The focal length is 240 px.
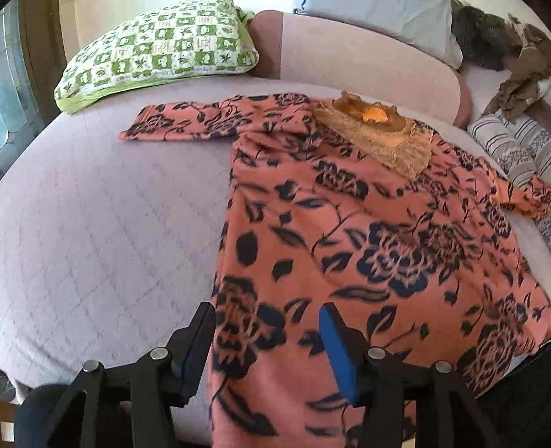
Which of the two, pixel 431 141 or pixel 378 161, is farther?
pixel 431 141

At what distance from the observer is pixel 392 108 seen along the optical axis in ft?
1.407

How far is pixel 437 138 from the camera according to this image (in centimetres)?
40.0

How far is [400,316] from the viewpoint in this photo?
156 millimetres

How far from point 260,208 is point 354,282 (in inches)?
4.09

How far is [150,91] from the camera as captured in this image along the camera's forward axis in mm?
439

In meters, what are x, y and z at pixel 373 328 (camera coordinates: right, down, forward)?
(0.074, 0.076, 0.154)

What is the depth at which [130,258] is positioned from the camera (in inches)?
7.08

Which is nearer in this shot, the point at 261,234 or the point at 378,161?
the point at 261,234

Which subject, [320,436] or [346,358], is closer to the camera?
[346,358]

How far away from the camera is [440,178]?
1.081 ft

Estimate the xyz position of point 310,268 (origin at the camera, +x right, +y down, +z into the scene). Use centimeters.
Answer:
(2.8, 3.5, 18.5)

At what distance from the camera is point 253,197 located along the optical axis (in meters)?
0.223

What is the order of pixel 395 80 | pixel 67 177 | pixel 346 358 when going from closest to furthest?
pixel 346 358 < pixel 67 177 < pixel 395 80

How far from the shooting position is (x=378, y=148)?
34.9 centimetres

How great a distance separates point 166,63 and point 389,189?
1.683 feet

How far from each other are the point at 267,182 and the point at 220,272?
4.23 inches

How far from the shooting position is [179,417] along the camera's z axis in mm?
110

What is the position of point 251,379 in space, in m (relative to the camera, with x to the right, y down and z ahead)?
(-0.015, 0.101, 0.132)

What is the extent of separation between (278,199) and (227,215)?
5.1 centimetres

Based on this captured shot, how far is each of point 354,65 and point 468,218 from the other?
0.528m

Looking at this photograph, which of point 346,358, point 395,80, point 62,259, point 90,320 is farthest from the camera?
point 395,80

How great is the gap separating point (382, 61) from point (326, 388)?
2.563 ft
